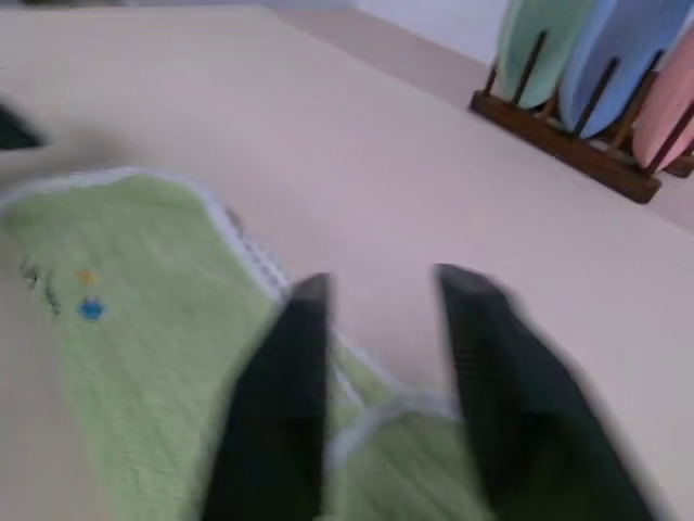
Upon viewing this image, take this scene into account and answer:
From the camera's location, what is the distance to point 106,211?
0.246 m

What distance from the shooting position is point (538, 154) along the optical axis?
408 mm

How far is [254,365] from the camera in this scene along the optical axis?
69mm

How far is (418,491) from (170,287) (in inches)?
5.55

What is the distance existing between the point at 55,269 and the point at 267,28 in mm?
515

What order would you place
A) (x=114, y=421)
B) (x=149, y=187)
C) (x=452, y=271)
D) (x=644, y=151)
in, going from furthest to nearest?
(x=644, y=151) > (x=149, y=187) > (x=114, y=421) > (x=452, y=271)

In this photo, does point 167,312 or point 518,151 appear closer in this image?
point 167,312

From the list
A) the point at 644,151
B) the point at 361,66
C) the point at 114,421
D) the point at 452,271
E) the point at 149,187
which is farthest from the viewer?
the point at 361,66

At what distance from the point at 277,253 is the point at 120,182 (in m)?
0.117

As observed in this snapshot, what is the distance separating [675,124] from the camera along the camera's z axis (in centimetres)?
34.8

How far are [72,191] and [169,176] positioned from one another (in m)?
0.057

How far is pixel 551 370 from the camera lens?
67 millimetres

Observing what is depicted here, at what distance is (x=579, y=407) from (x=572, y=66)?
0.413 metres

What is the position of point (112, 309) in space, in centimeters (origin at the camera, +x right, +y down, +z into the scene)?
(-10.4, 2.3, 19.3)

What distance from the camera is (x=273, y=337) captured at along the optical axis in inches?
2.90

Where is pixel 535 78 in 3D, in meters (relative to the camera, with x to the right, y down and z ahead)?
(0.185, -0.173, 0.404)

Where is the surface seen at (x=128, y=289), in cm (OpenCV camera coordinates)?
(-10.1, 1.4, 20.3)

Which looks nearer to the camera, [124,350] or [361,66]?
[124,350]

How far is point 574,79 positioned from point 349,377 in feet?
1.176

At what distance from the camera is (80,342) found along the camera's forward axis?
0.586ft

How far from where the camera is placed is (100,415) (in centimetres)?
15.7

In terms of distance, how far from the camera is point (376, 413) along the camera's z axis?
0.173 m

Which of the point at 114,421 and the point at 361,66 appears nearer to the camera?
the point at 114,421
